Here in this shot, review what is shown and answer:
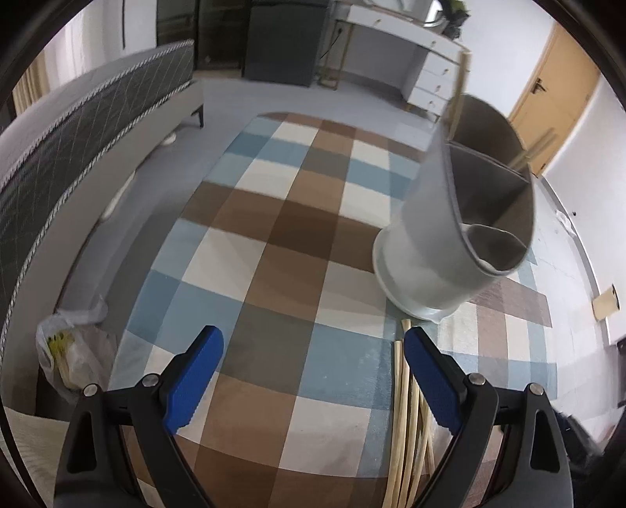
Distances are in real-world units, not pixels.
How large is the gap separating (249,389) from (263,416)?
0.02 m

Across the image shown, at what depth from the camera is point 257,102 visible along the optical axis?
3.509 ft

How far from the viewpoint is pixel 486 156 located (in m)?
0.12

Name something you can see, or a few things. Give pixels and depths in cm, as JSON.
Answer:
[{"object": "checked tablecloth", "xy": [297, 242], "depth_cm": 23.3}]

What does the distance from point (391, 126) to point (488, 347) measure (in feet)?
4.50

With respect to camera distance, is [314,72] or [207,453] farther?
[314,72]

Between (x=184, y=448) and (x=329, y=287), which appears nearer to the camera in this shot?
(x=184, y=448)

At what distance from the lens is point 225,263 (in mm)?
208

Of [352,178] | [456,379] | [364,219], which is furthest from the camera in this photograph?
[352,178]

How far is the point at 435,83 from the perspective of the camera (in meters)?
1.13

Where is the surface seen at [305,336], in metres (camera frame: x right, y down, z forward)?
(-0.005, 0.056, 0.189)

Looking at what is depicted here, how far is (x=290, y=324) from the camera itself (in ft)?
0.63

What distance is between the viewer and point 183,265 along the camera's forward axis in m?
0.20

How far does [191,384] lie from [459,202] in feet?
0.65

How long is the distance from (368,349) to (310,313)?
0.192 feet

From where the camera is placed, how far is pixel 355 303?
211mm

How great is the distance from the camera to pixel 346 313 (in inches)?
8.06

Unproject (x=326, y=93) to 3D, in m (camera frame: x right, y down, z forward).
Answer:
(0.091, -1.141, 1.292)
